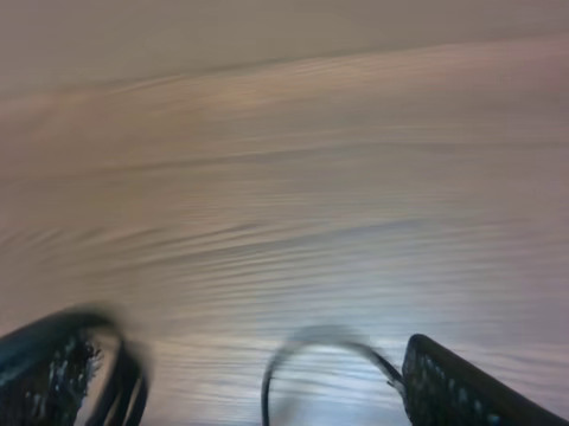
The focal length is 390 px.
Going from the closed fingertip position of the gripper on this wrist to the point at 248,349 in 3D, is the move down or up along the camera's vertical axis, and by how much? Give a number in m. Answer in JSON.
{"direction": "down", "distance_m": 0.091}

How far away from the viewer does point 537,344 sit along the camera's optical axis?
12.87 inches

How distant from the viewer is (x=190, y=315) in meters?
0.374

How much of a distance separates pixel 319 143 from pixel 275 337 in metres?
0.224

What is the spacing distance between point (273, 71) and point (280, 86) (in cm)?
3.3

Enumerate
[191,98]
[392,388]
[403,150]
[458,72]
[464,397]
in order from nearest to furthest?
[464,397]
[392,388]
[403,150]
[458,72]
[191,98]

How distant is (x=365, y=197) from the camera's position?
0.412 meters

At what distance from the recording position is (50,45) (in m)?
0.505

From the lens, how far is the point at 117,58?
52.7 centimetres

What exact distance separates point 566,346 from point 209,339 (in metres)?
0.298

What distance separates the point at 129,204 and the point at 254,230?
0.161m

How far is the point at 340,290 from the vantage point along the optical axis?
0.368m

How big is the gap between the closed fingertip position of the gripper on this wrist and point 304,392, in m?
0.264

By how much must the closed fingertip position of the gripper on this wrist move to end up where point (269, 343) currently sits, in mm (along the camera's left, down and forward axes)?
(6, 85, 258)

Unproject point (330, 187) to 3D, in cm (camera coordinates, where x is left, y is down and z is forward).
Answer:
(-4.9, -2.8, 42.3)

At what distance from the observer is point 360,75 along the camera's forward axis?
0.497m

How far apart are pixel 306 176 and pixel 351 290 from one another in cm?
13.7

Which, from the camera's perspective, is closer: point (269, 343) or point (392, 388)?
point (392, 388)

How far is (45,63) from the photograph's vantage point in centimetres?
52.9

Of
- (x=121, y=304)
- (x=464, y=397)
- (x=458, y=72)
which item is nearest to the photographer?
(x=464, y=397)

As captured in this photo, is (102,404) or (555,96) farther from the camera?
(555,96)

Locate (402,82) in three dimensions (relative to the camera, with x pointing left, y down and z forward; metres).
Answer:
(-0.143, -0.160, 0.481)

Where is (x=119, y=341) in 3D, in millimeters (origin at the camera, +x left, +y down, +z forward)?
(165, 128, 370)

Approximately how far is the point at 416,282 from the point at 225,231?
0.196 meters

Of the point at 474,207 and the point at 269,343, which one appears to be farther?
the point at 474,207

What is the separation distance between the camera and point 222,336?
1.183 ft

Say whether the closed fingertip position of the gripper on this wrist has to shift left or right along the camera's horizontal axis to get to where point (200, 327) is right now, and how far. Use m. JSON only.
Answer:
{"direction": "left", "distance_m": 0.073}
